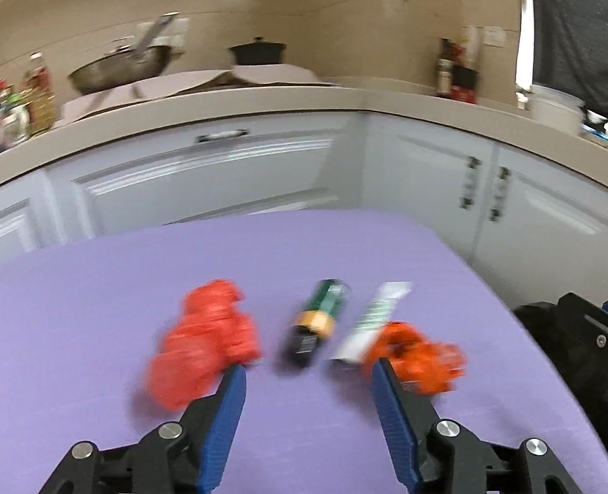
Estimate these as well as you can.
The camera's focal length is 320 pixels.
What's the camera depth reading for the point at (398, 105)? Tell me briefly. -> Depth: 69.7 cm.
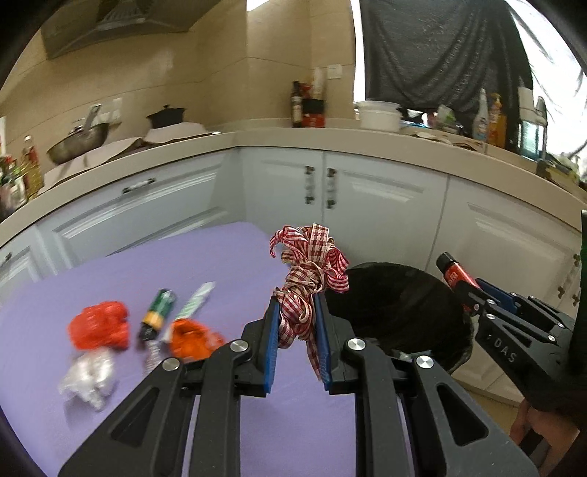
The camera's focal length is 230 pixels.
What's the camera depth reading for the point at (215, 128)? Tell me briefly. -> Depth: 102.0 cm.
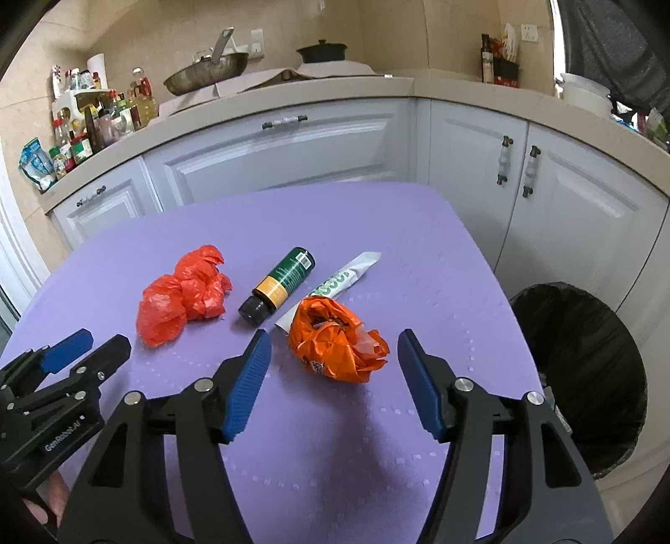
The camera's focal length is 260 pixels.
What's the camera depth reading for the point at (452, 228)? Tell me briefly. -> Depth: 25.6 cm.
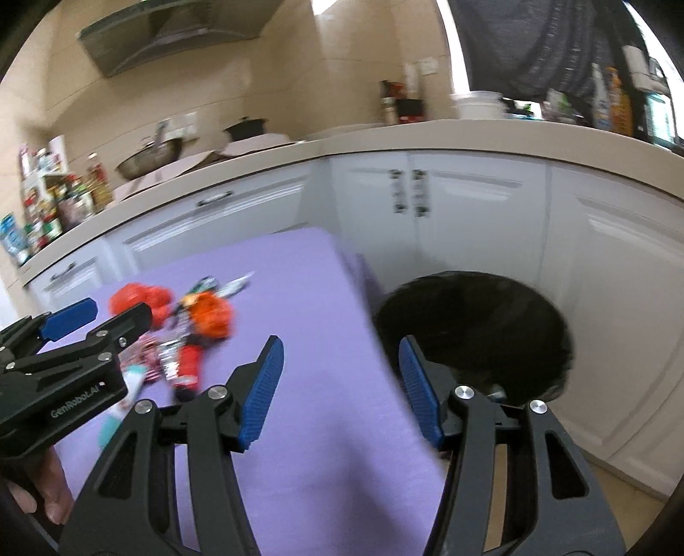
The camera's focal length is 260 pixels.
What's the camera depth reading for the point at (378, 169)? Tell me briefly. -> Depth: 68.8 cm.
